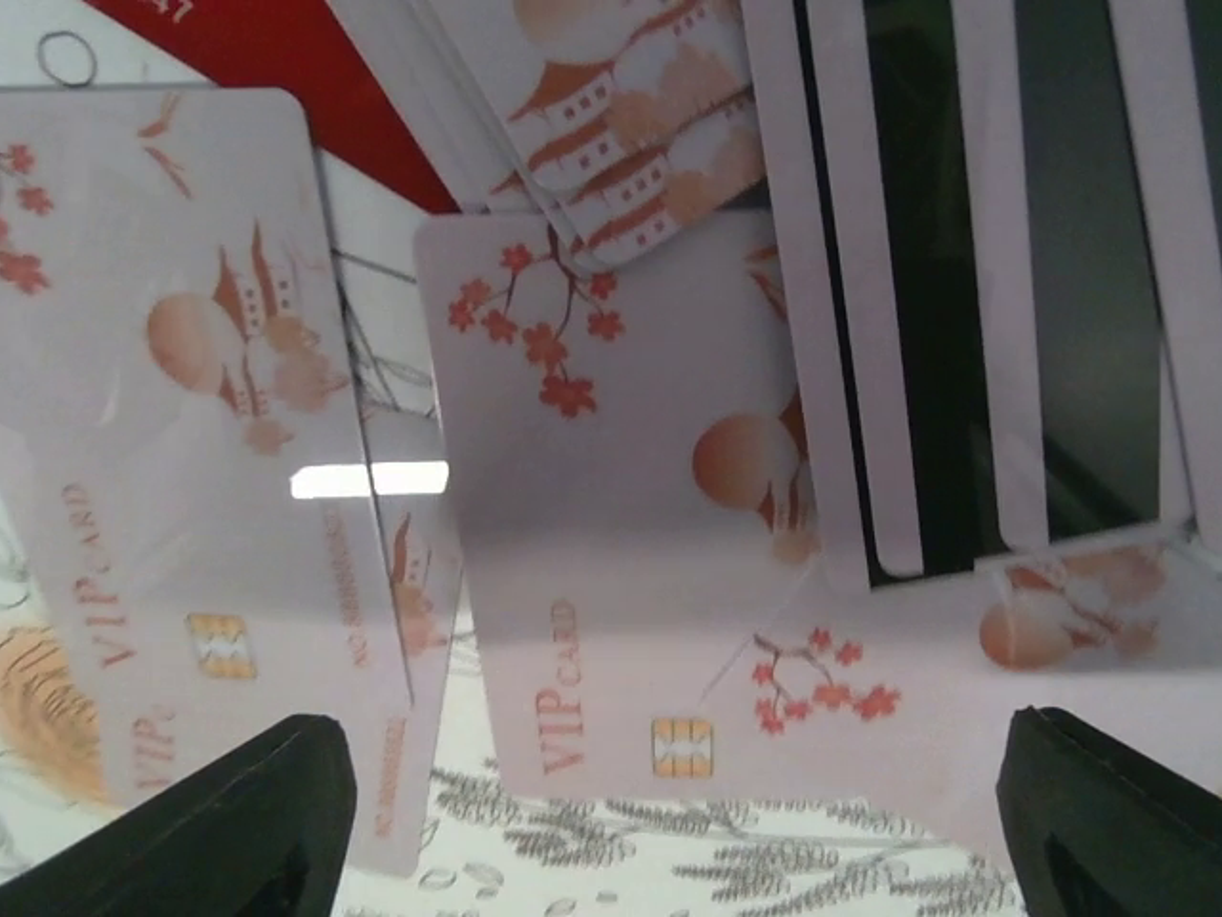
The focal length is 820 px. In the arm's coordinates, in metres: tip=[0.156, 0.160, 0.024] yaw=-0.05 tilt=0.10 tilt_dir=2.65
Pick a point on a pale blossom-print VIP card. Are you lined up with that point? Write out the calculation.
Pale blossom-print VIP card: at (105, 211)
Where the gripper would land: (697, 662)
Error right in the picture ≈ -0.068 m
Error up in the picture ≈ 0.061 m
Picture right, in the arm's axes = (cos(yaw), sin(yaw)) = (cos(-0.05), sin(-0.05)) = (0.999, -0.050)
Picture up, in the arm's axes = (-sin(yaw), cos(yaw)) = (0.050, 0.999)
Move = error right × picture right + error up × picture up = -0.068 × (0.999, -0.050) + 0.061 × (0.050, 0.999) = (-0.065, 0.064) m
Goal = tip + move = (0.156, 0.160) + (-0.065, 0.064) = (0.091, 0.224) m
Length of the move = √((-0.065)² + 0.064²) = 0.091 m
Lined up (within 0.02 m)? 0.091 ≥ 0.02, so no
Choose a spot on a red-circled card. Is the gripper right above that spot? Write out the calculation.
Red-circled card: at (273, 42)
Where the gripper would land: (697, 662)
Error right in the picture ≈ -0.043 m
Error up in the picture ≈ 0.078 m
Picture right, in the arm's axes = (cos(yaw), sin(yaw)) = (cos(-0.05), sin(-0.05)) = (0.999, -0.050)
Picture up, in the arm's axes = (-sin(yaw), cos(yaw)) = (0.050, 0.999)
Move = error right × picture right + error up × picture up = -0.043 × (0.999, -0.050) + 0.078 × (0.050, 0.999) = (-0.039, 0.080) m
Goal = tip + move = (0.156, 0.160) + (-0.039, 0.080) = (0.117, 0.240) m
Length of the move = √((-0.039)² + 0.080²) = 0.089 m
Lined up (within 0.02 m)? 0.089 ≥ 0.02, so no
